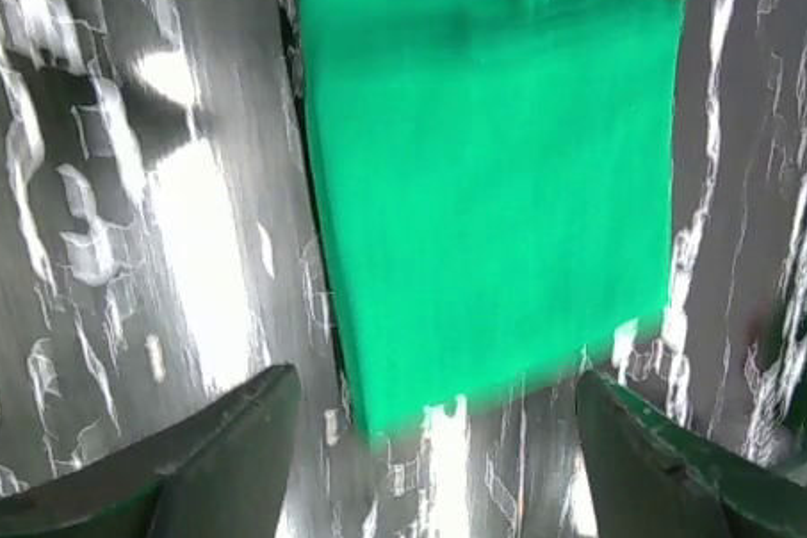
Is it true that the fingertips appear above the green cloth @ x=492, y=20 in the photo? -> No.
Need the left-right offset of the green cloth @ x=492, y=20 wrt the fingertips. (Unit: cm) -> 1.9 cm to the right.
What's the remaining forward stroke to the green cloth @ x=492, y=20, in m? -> 0.171 m.
